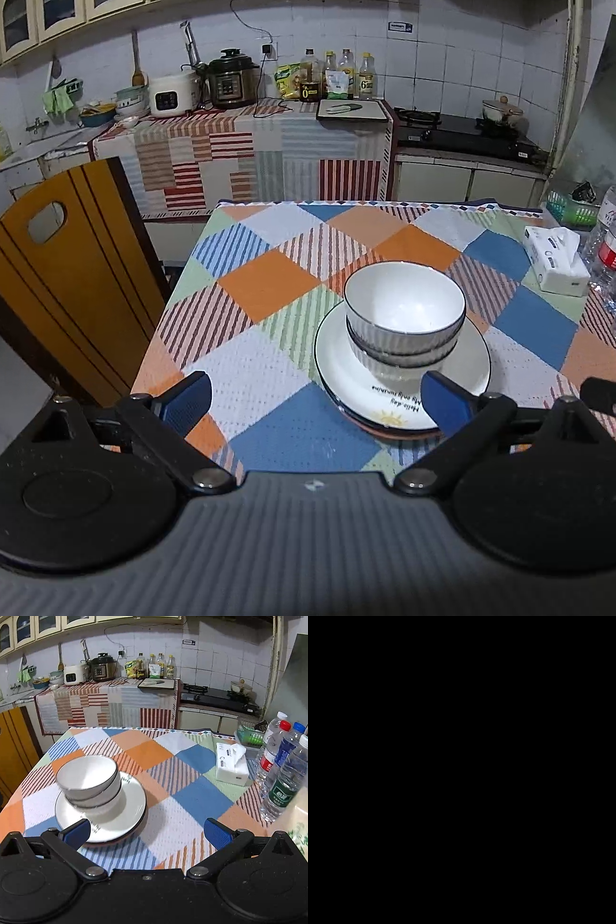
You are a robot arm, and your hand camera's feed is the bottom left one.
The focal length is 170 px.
The distance between the lens and the green basket at pixel (249, 737) is 52.6 centimeters.
Looking at pixel (174, 765) and pixel (198, 694), the one further back is pixel (198, 694).
The distance from the camera to the tissue box at pixel (232, 767) exceeds that to pixel (123, 816) by 9.2 centimeters.
